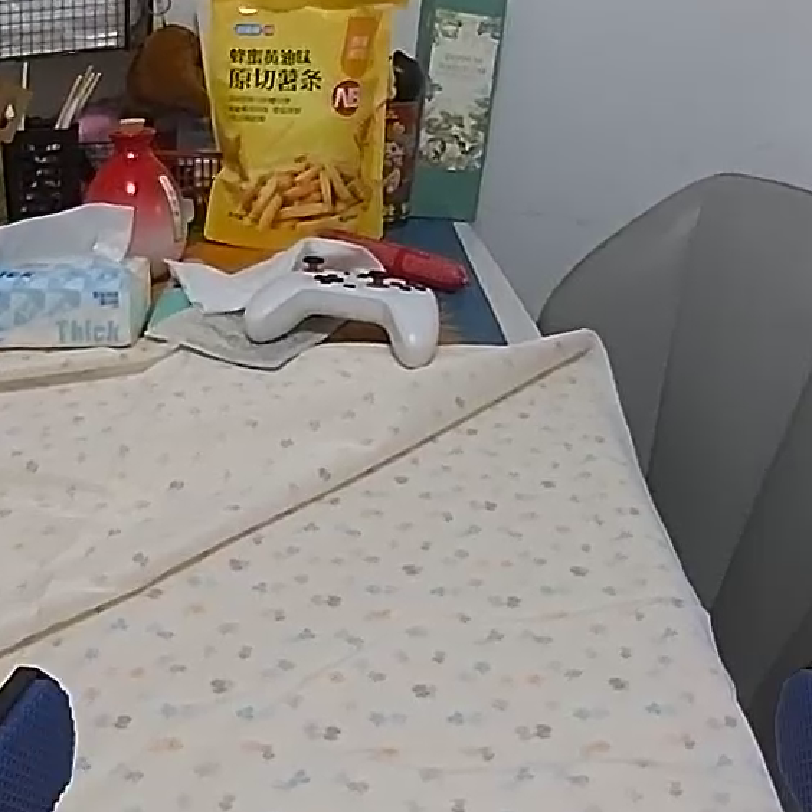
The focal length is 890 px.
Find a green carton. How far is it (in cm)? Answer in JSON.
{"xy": [462, 78], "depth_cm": 98.8}
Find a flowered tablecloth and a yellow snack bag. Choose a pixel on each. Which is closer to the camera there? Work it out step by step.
Flowered tablecloth: pixel (190, 655), depth ≈ 38.4 cm
Yellow snack bag: pixel (300, 117), depth ≈ 85.3 cm
Depths: 38.4 < 85.3
Closer: flowered tablecloth
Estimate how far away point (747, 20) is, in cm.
104.1
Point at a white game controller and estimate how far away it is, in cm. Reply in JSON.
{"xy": [341, 297], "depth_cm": 68.3}
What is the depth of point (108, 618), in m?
0.40
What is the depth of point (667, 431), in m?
0.78
